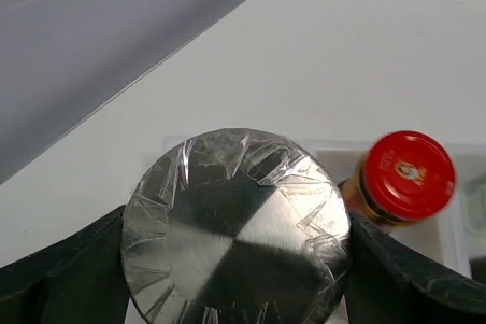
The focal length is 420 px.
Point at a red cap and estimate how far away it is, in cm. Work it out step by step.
Pixel: (409, 171)
Endpoints: (372, 147), (446, 203)
Size in pixels = sqrt((446 - 372)^2 + (203 - 147)^2) = 93 px
Actual size ≈ 6.3 cm
Depth = focal length * actual size / size in pixels = 420 * 6.3 / 93 = 28.5 cm
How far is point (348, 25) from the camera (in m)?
0.50
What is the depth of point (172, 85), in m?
0.46
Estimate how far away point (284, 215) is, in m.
0.12
